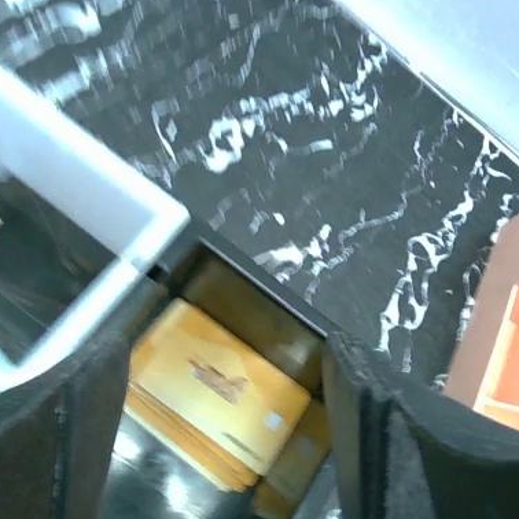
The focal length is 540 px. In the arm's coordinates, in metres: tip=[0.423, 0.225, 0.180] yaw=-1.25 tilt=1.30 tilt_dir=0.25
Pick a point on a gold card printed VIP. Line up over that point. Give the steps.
Gold card printed VIP: pixel (191, 364)
Where the gripper would land: (160, 425)
Gap right in the image ≈ 0.014 m
Gap up in the image ≈ 0.032 m
Image right, in the arm's axes = (cos(yaw), sin(yaw)) = (cos(-1.25), sin(-1.25)) = (0.315, -0.949)
Image up, in the arm's axes = (-sin(yaw), cos(yaw)) = (0.949, 0.315)
Move = gap right × image right + gap up × image up = 0.014 × (0.315, -0.949) + 0.032 × (0.949, 0.315) = (0.035, -0.003) m
Target = tip + move = (0.423, 0.225) + (0.035, -0.003) = (0.458, 0.222) m
Length of the move = √(0.035² + (-0.003)²) = 0.035 m
Lined up already (within 0.02 m)? 0.035 ≥ 0.02, so no
